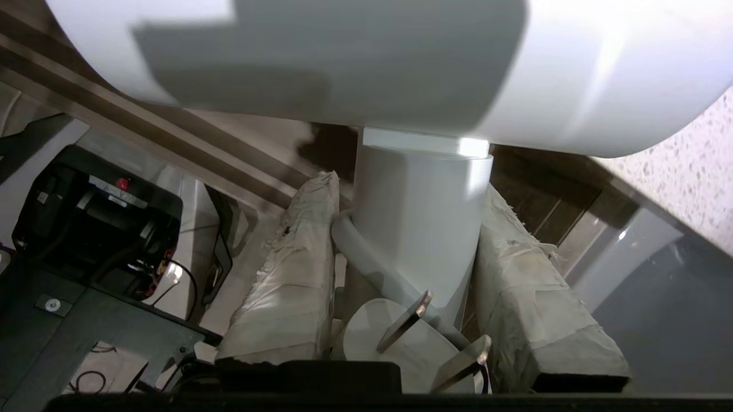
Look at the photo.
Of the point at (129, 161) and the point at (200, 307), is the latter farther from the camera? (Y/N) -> Y
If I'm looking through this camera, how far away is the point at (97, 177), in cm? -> 72.2 centimetres, roughly.
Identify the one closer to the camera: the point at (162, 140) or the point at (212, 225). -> I'd say the point at (162, 140).
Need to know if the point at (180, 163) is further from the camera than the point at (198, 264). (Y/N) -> N
